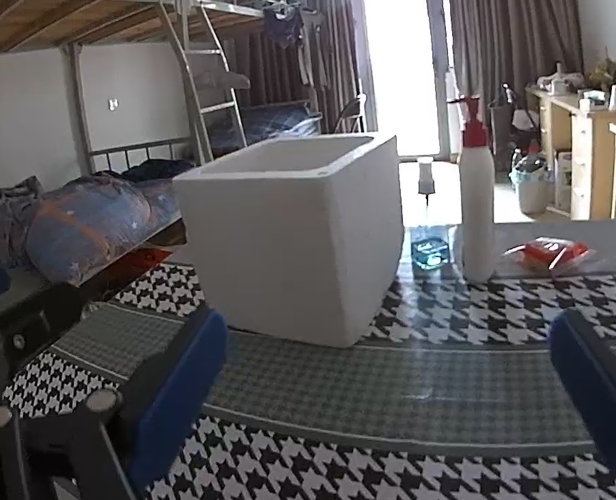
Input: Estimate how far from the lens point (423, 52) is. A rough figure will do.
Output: 353 centimetres
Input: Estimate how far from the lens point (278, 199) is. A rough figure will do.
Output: 33 centimetres
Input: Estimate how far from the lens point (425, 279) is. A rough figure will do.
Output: 46 centimetres
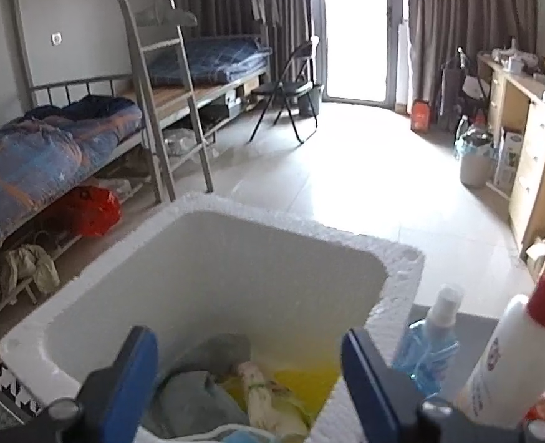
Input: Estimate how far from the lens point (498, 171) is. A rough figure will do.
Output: 210 centimetres
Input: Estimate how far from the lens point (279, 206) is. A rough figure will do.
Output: 207 centimetres
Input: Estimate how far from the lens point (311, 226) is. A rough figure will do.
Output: 24 centimetres
